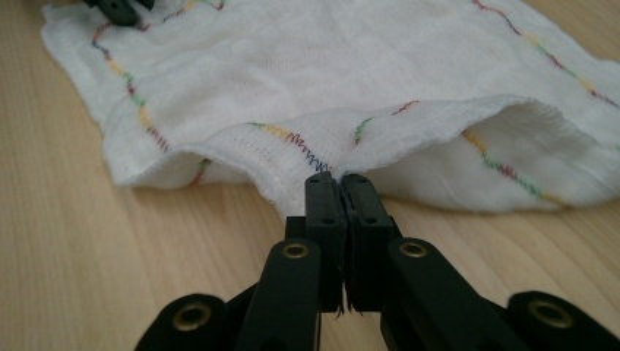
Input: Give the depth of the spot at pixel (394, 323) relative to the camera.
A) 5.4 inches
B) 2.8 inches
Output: B)
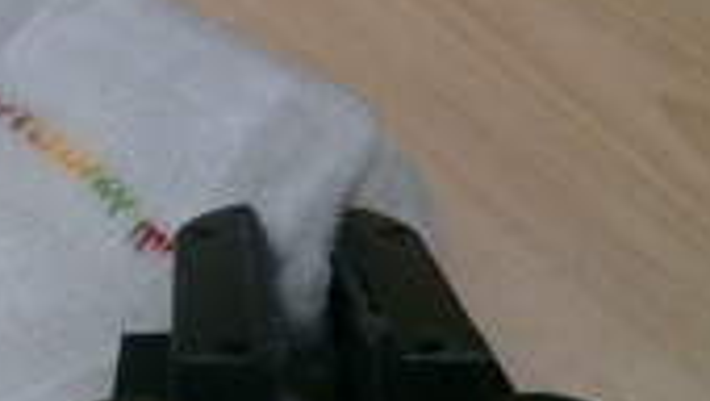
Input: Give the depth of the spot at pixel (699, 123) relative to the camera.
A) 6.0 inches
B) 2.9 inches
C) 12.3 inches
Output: A)
